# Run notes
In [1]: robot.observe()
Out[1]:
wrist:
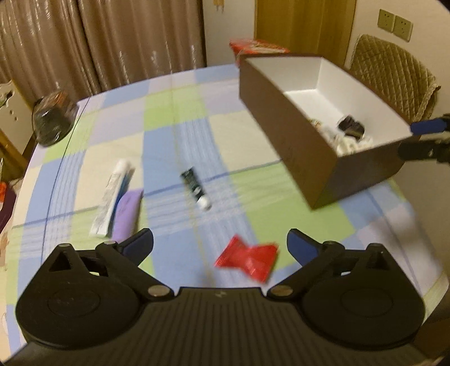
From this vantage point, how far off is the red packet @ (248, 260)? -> The distance between the camera and the red packet @ (248, 260) comes out to 22.7 cm.
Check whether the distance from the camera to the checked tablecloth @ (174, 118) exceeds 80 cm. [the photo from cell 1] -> no
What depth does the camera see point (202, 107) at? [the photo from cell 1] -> The picture puts point (202, 107) at a depth of 47.9 cm.
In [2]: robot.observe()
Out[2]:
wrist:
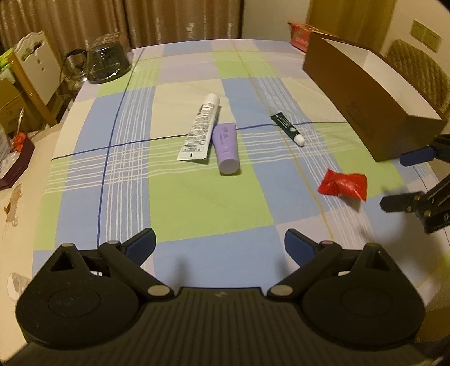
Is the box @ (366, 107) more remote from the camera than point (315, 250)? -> yes
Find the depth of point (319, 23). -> The z-distance from the camera to point (319, 23) is 59.1 cm.
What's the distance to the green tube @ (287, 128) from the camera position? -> The estimated depth of the green tube @ (287, 128) from the camera is 33.3 cm.
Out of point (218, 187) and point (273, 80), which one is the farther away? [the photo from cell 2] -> Of point (218, 187) and point (273, 80), the more remote from the camera is point (273, 80).
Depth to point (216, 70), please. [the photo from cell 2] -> In camera coordinates, point (216, 70) has a depth of 45.8 cm.
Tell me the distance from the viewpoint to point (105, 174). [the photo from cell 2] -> Relative to the camera, point (105, 174) sits at a depth of 28.0 cm.
